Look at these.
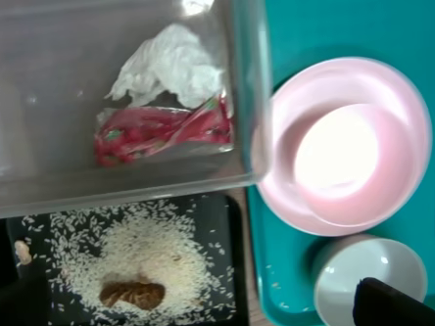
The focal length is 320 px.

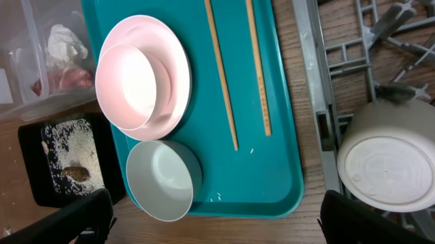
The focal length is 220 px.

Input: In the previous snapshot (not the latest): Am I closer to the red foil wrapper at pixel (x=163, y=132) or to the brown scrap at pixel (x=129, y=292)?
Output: The red foil wrapper
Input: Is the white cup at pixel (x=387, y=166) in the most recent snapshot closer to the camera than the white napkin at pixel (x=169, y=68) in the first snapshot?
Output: Yep
